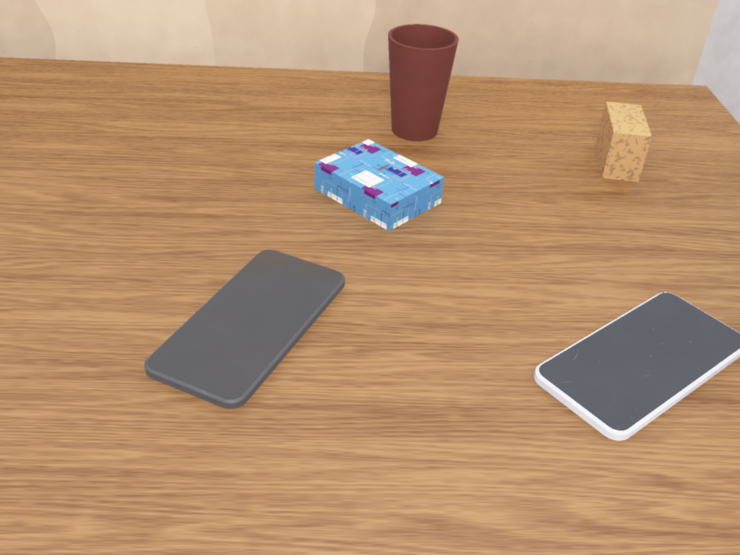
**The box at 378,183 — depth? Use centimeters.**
67.1

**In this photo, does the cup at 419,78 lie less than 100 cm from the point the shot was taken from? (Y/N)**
Y

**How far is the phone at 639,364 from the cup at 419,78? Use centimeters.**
35.0

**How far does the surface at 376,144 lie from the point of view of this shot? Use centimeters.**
72.7

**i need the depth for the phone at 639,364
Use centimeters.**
53.7

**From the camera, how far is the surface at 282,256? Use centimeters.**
61.5

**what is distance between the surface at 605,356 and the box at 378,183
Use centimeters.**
23.9

